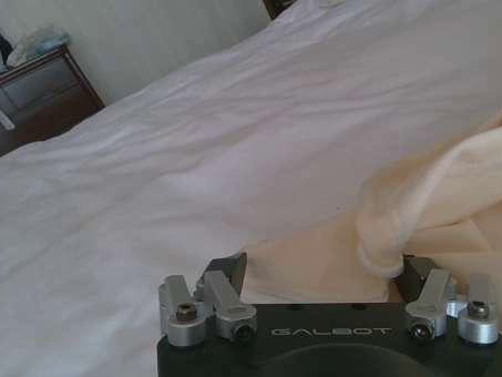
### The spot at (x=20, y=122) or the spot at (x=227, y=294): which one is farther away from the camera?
The spot at (x=20, y=122) is deeper.

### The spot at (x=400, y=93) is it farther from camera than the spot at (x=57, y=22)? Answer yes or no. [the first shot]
no

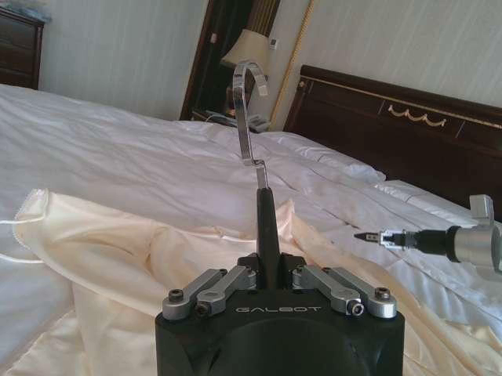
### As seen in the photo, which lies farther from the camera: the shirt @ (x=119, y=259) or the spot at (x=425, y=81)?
The spot at (x=425, y=81) is more distant.

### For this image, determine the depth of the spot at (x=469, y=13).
67.2 in from the camera.

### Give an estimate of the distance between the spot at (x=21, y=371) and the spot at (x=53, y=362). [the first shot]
About 1.0 in apart.

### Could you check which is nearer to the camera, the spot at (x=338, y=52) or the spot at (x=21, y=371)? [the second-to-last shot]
Looks like the spot at (x=21, y=371).

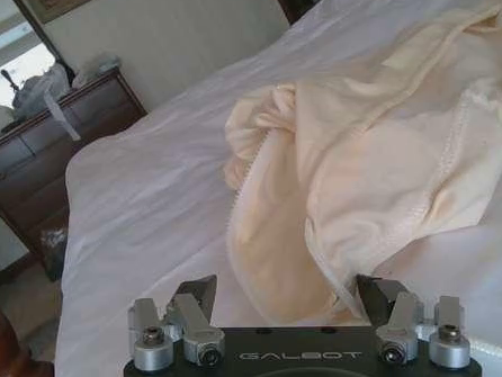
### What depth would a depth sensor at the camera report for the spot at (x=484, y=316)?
Somewhere near 7.6 in.

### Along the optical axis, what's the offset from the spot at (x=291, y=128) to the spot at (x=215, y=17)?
Close to 134.8 in.

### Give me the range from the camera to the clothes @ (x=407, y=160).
The camera is 9.6 in from the clothes @ (x=407, y=160).

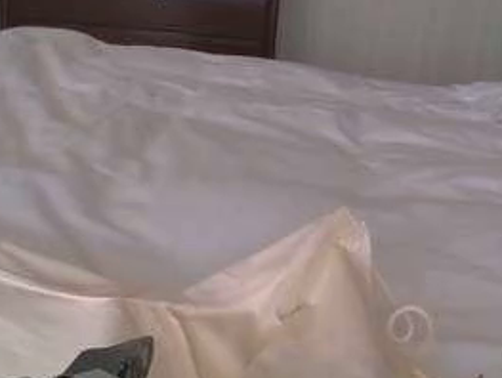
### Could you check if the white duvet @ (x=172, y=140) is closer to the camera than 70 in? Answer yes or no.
yes

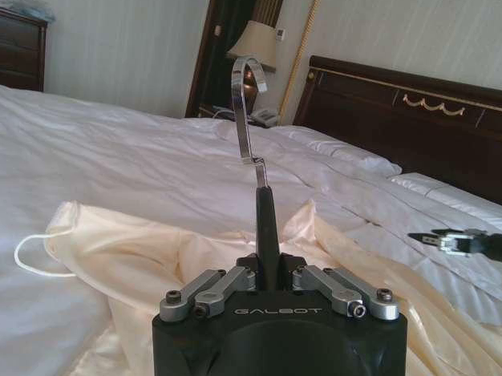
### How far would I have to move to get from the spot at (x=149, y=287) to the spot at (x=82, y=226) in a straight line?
Roughly 5.8 in in a straight line.

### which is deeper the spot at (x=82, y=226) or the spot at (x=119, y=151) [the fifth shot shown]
The spot at (x=119, y=151) sits farther back.

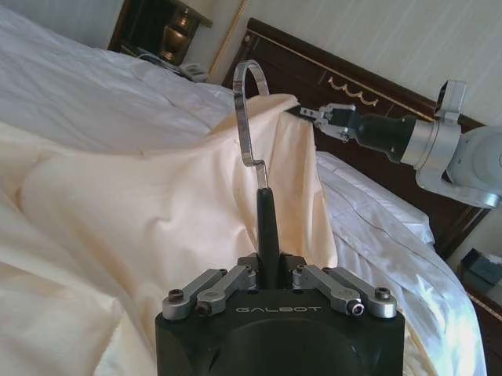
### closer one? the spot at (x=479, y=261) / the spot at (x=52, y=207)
Should be the spot at (x=52, y=207).

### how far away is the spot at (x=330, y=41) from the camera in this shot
I'd estimate 79.2 in.

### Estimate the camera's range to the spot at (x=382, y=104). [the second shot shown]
Approximately 78.4 in.

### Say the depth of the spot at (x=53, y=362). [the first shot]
Looks like 12.0 in.

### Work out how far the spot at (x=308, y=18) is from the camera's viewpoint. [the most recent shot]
Estimated at 82.5 in.

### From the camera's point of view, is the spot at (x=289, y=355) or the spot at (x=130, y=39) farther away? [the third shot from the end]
The spot at (x=130, y=39) is the farther one.

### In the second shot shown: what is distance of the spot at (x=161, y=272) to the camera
Depth: 17.3 in.

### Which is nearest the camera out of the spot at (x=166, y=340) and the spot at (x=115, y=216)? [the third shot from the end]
That would be the spot at (x=166, y=340).

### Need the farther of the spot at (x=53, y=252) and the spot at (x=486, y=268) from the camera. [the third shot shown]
the spot at (x=53, y=252)

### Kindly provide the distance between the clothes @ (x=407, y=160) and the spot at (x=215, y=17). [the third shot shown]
Around 148.8 in.

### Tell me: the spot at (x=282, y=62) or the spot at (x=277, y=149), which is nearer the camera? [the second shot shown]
The spot at (x=277, y=149), it seems.

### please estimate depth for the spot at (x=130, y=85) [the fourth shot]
50.2 in or so.

